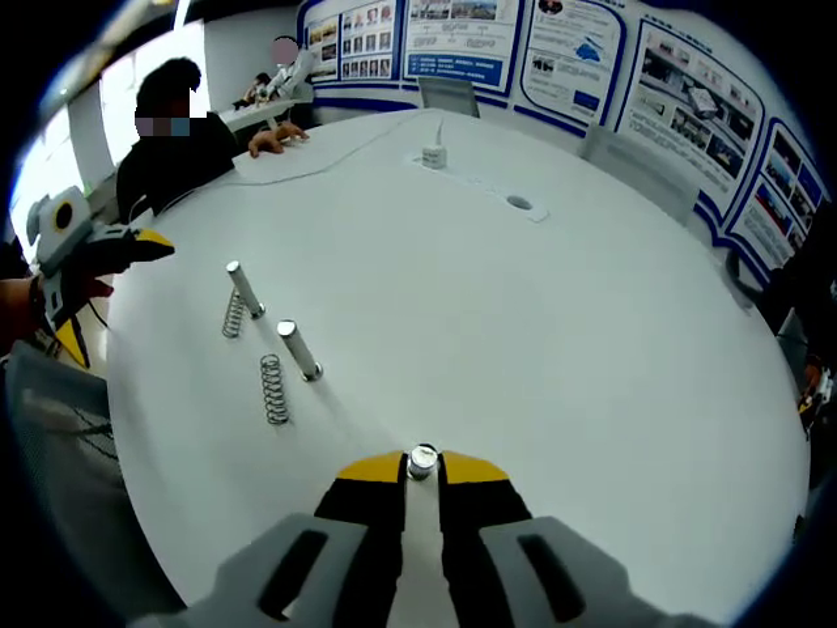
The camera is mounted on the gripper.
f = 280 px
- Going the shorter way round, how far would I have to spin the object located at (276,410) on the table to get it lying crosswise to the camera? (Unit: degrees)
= 67
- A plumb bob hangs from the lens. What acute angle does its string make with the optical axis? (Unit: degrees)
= 39
